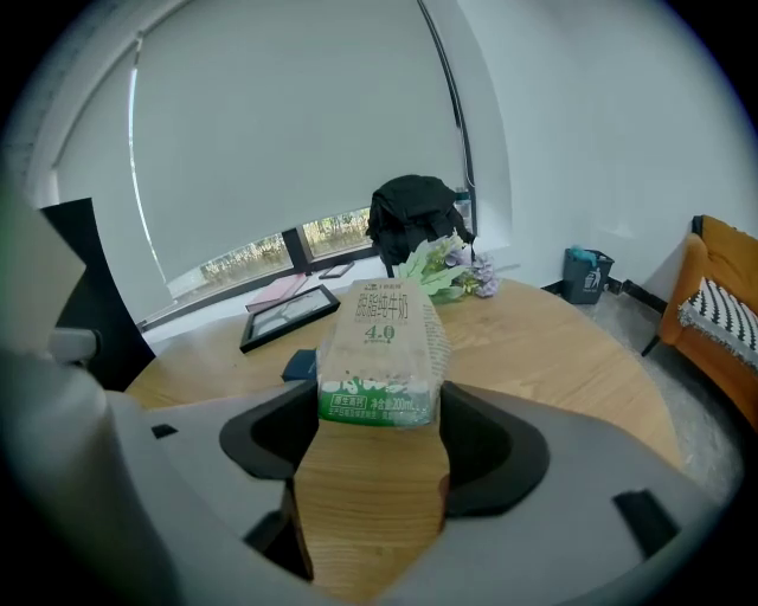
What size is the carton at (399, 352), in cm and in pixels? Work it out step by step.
Actual size ≈ 7.6 cm
Edge pixels: (316, 352), (448, 352)
Size in pixels = 448 - 316 = 132 px
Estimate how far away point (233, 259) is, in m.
0.82
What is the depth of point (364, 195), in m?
0.70
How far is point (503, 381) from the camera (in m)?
0.14
